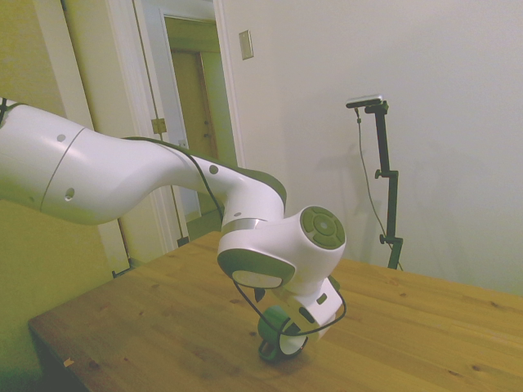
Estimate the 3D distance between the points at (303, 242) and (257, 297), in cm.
32.1
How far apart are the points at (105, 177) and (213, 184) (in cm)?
17.3
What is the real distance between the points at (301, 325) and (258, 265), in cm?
22.0
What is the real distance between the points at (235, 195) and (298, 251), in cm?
13.4
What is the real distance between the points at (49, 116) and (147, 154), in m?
0.108
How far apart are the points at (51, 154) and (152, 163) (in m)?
0.107
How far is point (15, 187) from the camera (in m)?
0.327
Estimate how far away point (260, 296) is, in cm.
67.4
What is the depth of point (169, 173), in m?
0.437
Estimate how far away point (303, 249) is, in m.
0.418
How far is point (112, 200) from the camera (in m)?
0.355
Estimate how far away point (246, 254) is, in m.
0.423
